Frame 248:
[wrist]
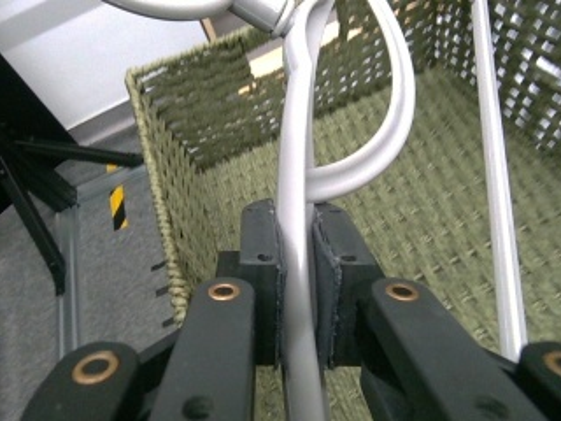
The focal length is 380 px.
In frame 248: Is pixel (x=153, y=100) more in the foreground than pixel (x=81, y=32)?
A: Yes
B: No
A: Yes

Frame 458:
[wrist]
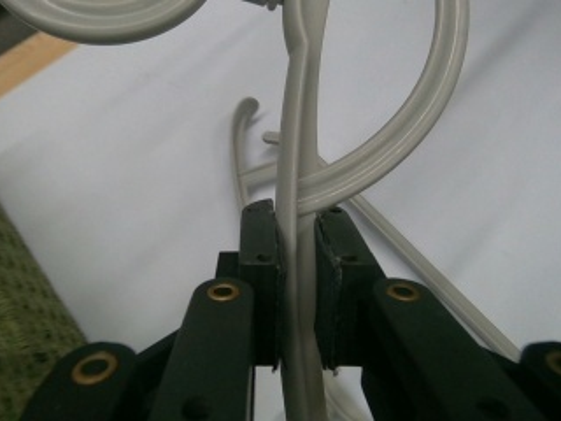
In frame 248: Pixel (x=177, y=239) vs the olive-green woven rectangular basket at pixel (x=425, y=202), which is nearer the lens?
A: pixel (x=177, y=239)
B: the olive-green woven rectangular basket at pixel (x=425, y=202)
A: pixel (x=177, y=239)

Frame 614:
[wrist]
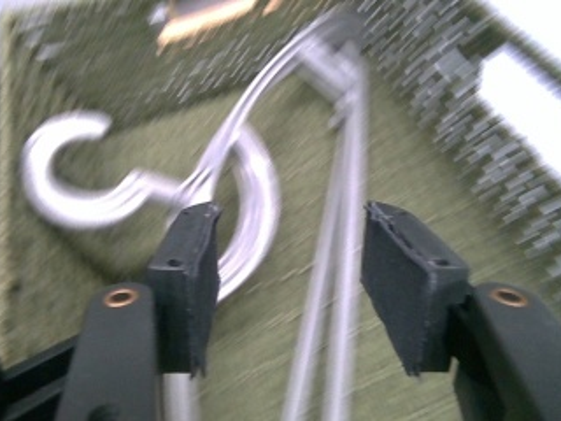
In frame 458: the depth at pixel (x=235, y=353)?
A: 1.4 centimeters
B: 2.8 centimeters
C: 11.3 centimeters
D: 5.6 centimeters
D: 5.6 centimeters

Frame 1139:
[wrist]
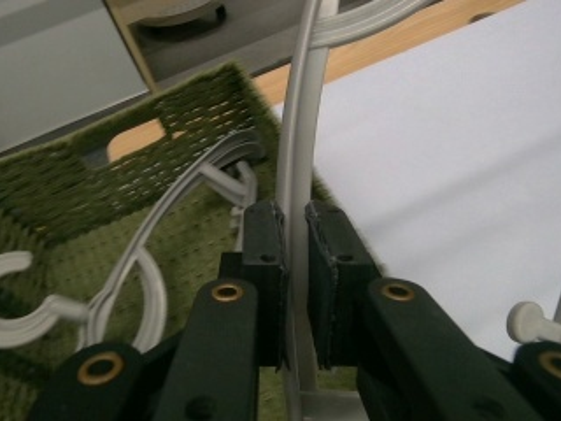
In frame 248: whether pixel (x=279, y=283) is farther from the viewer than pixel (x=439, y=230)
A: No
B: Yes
A: No

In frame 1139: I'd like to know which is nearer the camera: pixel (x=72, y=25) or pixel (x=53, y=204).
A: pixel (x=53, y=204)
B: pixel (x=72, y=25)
A: pixel (x=53, y=204)

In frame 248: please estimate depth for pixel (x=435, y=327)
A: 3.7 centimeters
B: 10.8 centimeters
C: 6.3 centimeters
C: 6.3 centimeters

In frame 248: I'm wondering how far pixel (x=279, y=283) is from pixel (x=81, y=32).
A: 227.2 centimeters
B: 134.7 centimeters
B: 134.7 centimeters

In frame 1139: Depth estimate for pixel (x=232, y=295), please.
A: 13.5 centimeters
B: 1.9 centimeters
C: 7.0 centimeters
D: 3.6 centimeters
C: 7.0 centimeters

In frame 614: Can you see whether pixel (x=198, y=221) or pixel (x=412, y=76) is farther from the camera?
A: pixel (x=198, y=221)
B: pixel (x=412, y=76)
B: pixel (x=412, y=76)

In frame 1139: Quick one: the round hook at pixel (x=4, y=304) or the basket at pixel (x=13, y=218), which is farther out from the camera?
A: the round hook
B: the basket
B: the basket

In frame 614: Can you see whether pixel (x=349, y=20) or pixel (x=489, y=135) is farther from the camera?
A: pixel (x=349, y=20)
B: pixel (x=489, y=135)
A: pixel (x=349, y=20)

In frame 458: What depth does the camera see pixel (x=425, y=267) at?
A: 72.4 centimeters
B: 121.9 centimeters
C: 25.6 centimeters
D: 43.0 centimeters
C: 25.6 centimeters

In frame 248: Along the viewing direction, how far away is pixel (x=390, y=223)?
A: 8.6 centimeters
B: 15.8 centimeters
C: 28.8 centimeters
C: 28.8 centimeters

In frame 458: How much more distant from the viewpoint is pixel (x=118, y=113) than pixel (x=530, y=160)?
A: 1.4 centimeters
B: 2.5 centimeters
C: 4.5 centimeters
C: 4.5 centimeters

